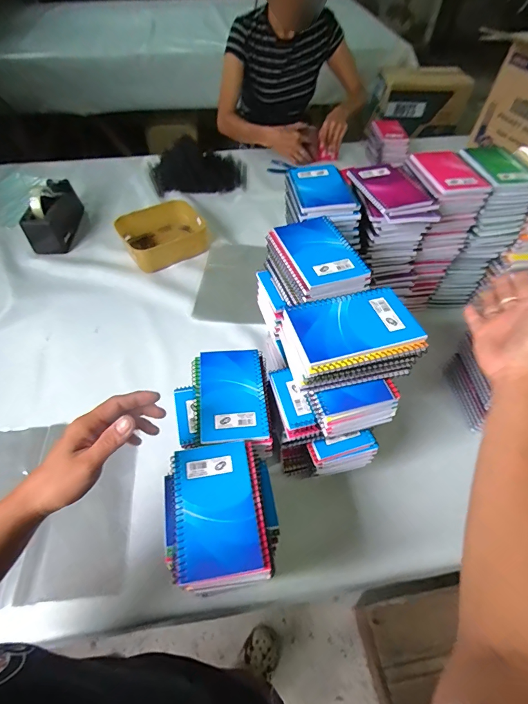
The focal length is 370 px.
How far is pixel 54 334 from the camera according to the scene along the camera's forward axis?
0.716 meters

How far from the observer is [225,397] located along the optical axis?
0.473m

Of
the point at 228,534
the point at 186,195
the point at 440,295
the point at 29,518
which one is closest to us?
the point at 29,518

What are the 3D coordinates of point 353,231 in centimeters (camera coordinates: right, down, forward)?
(13.9, -18.7, 56.9)

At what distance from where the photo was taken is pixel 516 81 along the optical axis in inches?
41.82

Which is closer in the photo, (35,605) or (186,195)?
(35,605)

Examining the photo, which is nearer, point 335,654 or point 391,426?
point 391,426

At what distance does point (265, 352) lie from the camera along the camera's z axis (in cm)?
73.7

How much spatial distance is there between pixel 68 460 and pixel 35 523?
7.1 centimetres

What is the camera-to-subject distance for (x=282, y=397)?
47.3 centimetres

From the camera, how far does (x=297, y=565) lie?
0.507m

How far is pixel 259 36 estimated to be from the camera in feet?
3.646

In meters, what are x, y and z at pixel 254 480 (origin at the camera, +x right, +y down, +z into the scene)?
(-0.011, 0.142, 0.406)

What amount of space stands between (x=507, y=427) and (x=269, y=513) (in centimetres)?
26.3

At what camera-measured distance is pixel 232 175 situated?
1105 millimetres

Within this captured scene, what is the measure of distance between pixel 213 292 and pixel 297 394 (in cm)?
41.0

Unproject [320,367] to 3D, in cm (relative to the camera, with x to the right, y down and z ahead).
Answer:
(5.7, 1.5, 36.8)

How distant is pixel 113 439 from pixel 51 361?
0.462m

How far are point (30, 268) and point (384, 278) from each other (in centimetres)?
75.2

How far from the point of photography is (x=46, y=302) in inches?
29.67

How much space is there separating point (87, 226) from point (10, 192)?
22.5cm

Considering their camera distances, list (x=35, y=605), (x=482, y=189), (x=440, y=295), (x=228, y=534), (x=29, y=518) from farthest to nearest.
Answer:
(x=440, y=295), (x=482, y=189), (x=35, y=605), (x=228, y=534), (x=29, y=518)

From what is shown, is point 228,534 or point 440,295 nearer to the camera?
point 228,534
